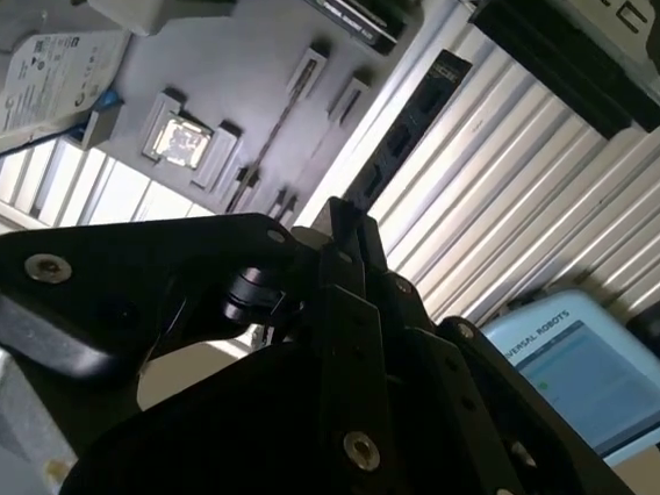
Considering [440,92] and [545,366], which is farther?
[545,366]

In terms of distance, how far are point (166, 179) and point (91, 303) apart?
12.58 inches

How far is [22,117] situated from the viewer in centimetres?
24.6

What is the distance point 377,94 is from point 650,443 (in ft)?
1.390

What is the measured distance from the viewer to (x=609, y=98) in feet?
0.636

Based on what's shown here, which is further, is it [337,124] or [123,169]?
[123,169]

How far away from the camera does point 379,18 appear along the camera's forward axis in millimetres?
249

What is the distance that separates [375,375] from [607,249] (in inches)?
15.45

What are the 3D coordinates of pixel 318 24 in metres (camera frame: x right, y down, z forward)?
(-0.008, -0.152, 0.312)

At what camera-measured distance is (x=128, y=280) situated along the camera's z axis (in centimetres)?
7.8

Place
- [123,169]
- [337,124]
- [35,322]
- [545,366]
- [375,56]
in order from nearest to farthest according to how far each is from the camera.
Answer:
[35,322] → [375,56] → [337,124] → [123,169] → [545,366]

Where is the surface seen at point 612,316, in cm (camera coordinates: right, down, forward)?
(24.5, 6.0, 39.5)

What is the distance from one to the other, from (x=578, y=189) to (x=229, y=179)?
0.925 ft

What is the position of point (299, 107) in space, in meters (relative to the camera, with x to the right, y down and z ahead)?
(-0.023, -0.104, 0.339)

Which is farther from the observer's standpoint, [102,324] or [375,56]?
[375,56]

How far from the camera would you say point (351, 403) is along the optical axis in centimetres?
6.9

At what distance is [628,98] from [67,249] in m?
0.213

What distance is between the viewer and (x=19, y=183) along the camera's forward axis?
38.7 centimetres

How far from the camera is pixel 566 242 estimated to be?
1.289 ft

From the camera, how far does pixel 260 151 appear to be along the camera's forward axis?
355mm

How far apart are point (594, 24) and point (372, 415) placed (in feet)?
0.541

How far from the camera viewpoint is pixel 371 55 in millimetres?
320

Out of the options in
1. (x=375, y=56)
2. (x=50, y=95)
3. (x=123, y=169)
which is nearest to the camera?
(x=50, y=95)
